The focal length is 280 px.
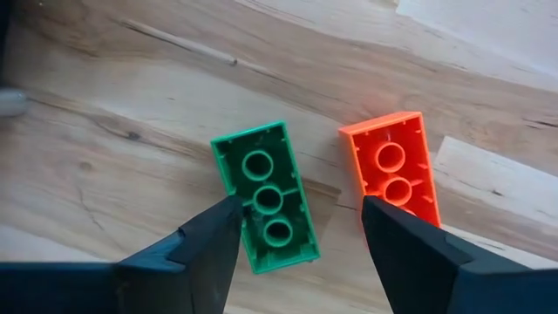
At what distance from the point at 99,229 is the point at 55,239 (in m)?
0.024

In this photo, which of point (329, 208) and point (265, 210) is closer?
point (265, 210)

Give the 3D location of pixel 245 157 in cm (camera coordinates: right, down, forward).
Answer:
(-1.5, -0.1, 12.3)

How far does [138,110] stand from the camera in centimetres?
13.8

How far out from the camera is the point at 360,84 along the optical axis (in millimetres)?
141

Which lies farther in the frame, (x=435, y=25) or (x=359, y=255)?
(x=359, y=255)

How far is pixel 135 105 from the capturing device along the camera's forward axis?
0.137 metres

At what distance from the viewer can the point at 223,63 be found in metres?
0.135

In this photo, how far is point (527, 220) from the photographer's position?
0.523 ft

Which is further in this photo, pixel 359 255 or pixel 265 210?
pixel 359 255

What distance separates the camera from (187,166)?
5.64 inches

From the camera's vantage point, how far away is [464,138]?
0.487ft

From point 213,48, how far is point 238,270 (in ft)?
0.384

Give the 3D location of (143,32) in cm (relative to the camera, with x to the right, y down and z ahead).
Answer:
(-6.5, -6.0, 13.2)

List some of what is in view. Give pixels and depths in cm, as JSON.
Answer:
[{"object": "small green studded plastic brick", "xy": [264, 194], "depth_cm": 13.0}]

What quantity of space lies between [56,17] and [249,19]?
8.9 centimetres

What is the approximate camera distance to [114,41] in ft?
0.435
